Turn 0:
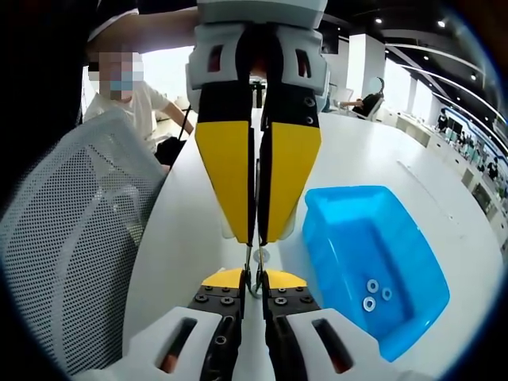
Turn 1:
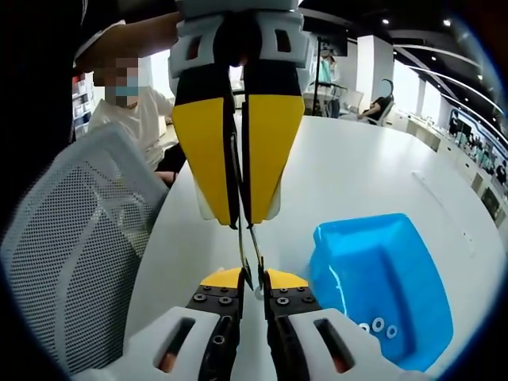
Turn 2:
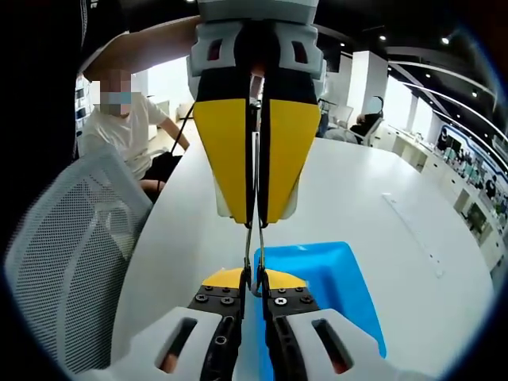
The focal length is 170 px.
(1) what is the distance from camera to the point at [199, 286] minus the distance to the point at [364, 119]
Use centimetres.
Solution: -155.8 cm
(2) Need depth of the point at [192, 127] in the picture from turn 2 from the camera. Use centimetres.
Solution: 327.6 cm
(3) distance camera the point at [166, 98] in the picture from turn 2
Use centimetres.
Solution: 338.2 cm
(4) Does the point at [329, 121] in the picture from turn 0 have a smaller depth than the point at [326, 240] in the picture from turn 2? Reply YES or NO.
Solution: NO
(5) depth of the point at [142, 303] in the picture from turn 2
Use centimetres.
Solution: 14.3 cm
